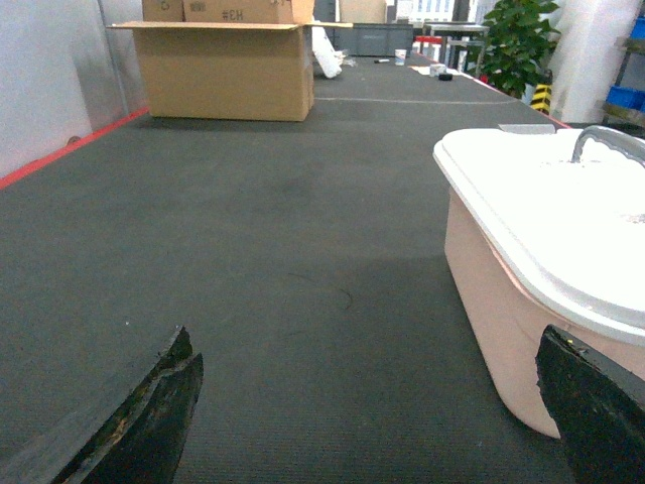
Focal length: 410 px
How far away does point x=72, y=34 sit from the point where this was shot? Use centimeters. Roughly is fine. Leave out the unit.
100
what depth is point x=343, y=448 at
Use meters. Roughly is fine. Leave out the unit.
0.31
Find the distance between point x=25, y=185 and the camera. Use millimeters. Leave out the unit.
752
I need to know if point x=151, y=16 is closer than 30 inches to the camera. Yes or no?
no
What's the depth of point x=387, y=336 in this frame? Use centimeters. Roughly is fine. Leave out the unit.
41
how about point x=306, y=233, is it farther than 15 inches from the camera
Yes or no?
yes
